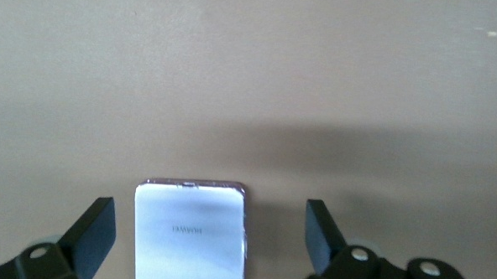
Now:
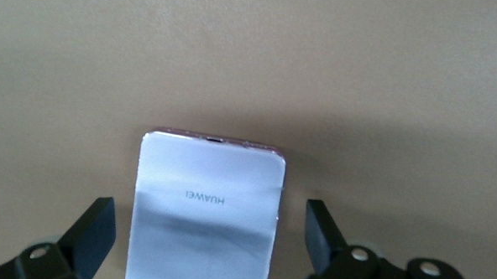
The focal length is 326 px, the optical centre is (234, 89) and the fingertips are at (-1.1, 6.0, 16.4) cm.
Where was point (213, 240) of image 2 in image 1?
[197, 261]
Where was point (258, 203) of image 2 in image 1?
[227, 229]
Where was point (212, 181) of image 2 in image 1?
[190, 217]
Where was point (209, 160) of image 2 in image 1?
[186, 201]
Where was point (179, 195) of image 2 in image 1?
[167, 230]
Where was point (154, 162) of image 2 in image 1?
[145, 207]
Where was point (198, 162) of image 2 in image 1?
[178, 204]
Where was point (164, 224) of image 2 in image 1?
[159, 253]
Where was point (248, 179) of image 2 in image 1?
[217, 212]
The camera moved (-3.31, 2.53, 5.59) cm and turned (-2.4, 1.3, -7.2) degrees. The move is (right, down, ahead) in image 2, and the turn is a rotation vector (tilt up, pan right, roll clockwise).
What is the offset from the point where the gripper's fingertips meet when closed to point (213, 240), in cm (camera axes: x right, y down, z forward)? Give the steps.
Match in image 1: (197, 261)
Lens distortion: small
Corrected for the turn = (197, 261) rotated by (2.4, -1.3, 7.2) degrees = (170, 238)
Shift in x = 170 - 213 = -43 px
Pixels from centre = 170 - 234 = -64 px
Depth = (focal length * move right - pixels from centre * move ahead) / shift = (326 * (-3.31) - (-64) * 5.59) / (-43) = (-1079.06 - (-357.76)) / (-43) = -721.3 / (-43) = 16.8 cm
Right of the camera = (x - centre x) * depth / focal length = (213 - 234) * 16.8 / 326 = -1.1 cm
Down from the camera = (y - centre y) * depth / focal length = (240 - 89) * 16.8 / 326 = 7.8 cm
From the fingertips = (right, down, depth) - fingertips = (-1.1, 7.8, 16.8) - (-1.1, 6.0, 16.4) = (0.0, 1.8, 0.4) cm
Would the fingertips close on that exact spot? no
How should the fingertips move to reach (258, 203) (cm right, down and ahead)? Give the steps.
Match in image 1: (227, 229)
Lens distortion: small
Corrected for the turn = (227, 229) rotated by (2.4, -1.3, 7.2) degrees = (203, 211)
Shift in x = 203 - 258 = -55 px
Pixels from centre = 203 - 234 = -31 px
Depth = (focal length * move right - pixels from centre * move ahead) / shift = (326 * (-3.31) - (-31) * 5.59) / (-55) = (-1079.06 - (-173.29)) / (-55) = -905.77 / (-55) = 16.5 cm
Right of the camera = (x - centre x) * depth / focal length = (258 - 234) * 16.5 / 326 = 1.2 cm
Down from the camera = (y - centre y) * depth / focal length = (203 - 89) * 16.5 / 326 = 5.8 cm
From the fingertips = (right, down, depth) - fingertips = (1.2, 5.8, 16.5) - (-1.1, 6.0, 16.4) = (2.3, -0.2, 0.1) cm
Would the fingertips close on that exact spot? maybe
